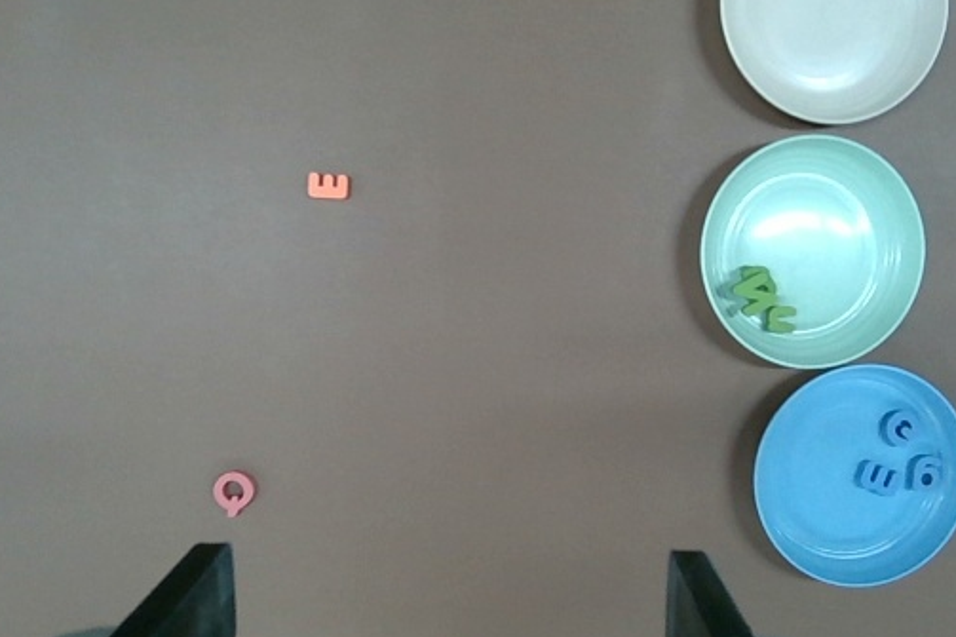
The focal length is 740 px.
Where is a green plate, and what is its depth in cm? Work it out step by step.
Location: (816, 212)
Endpoints: (813, 135), (813, 367)
Apparent span = 367 − 135 = 232 px
Real span ≈ 19.7 cm
Depth = focal length × real span ÷ apparent span = 740 × 19.7 ÷ 232 = 62.8 cm
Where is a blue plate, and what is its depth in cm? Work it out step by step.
Location: (861, 468)
Endpoints: (862, 366), (862, 586)
Apparent span = 586 − 366 = 220 px
Real span ≈ 19.6 cm
Depth = focal length × real span ÷ apparent span = 740 × 19.6 ÷ 220 = 65.9 cm
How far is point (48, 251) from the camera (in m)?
0.605
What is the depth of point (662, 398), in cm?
64.6
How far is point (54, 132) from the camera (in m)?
0.599
